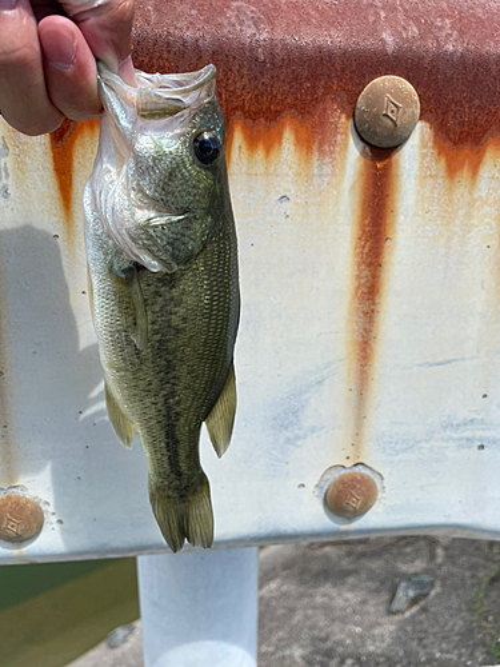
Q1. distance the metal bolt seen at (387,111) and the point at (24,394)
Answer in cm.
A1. 23.9 centimetres or so.

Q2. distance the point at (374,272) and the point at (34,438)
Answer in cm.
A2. 20.4 centimetres or so.

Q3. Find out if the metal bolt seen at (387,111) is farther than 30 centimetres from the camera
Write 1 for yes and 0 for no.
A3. 1

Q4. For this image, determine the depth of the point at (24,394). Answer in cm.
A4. 48.1 centimetres.

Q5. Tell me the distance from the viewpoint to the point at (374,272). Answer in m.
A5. Roughly 0.487 metres.

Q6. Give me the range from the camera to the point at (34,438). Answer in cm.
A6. 48.8 centimetres.

